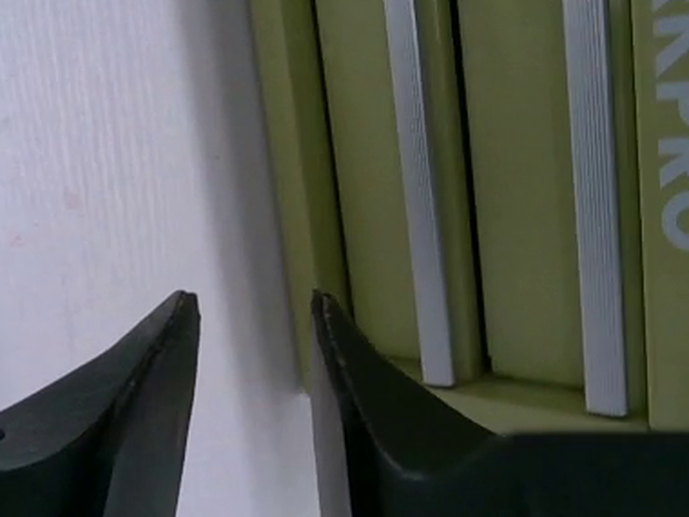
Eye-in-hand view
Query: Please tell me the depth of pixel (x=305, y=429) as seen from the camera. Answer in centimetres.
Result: The depth is 32.9 cm.
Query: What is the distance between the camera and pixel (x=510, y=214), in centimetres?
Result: Approximately 25.6 cm.
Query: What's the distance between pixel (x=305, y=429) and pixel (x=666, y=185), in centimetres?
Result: I'd say 18.9 cm.
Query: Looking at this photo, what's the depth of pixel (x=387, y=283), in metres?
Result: The depth is 0.299 m.
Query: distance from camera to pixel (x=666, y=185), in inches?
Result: Depth: 8.4 in.
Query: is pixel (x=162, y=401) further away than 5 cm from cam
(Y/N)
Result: Y
